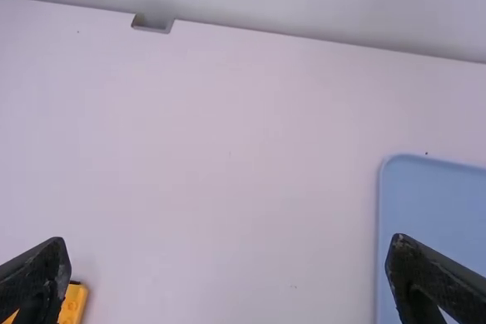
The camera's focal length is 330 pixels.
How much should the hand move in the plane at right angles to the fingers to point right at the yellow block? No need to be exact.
15 centimetres left and 22 centimetres down in the gripper frame.

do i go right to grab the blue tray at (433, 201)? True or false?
True.

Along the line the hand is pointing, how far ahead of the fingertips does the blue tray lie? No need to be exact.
That'd be 24 centimetres.

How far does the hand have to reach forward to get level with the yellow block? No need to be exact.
Around 14 centimetres to go.

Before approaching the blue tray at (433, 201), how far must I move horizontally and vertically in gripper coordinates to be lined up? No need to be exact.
Aligning the claw with the blue tray at (433, 201) in the gripper's frame takes 24 centimetres right and 16 centimetres down.

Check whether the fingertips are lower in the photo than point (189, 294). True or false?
False.

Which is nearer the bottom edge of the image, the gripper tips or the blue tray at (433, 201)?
The gripper tips are nearer the bottom of the image than the blue tray at (433, 201).

